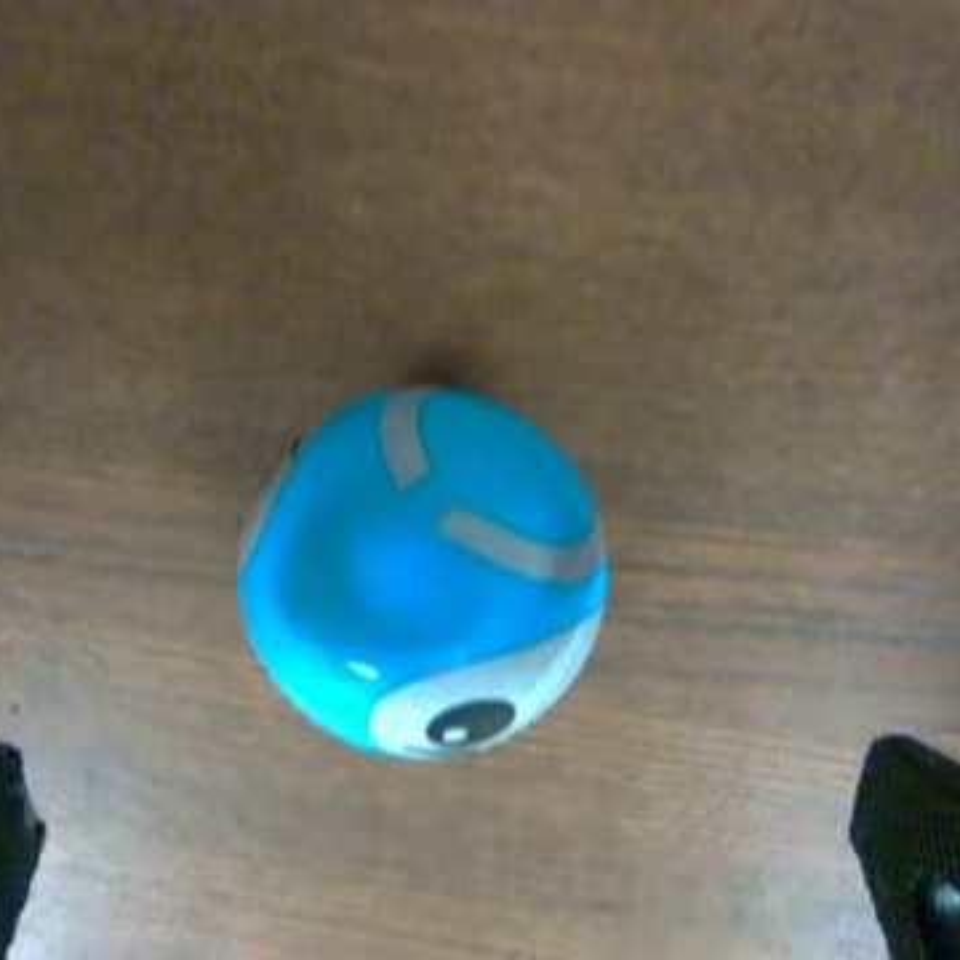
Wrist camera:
fingertip plane to the round blue-and-grey toy ... 1.2 inches
sideways move to the round blue-and-grey toy ... left: 0.1 inches
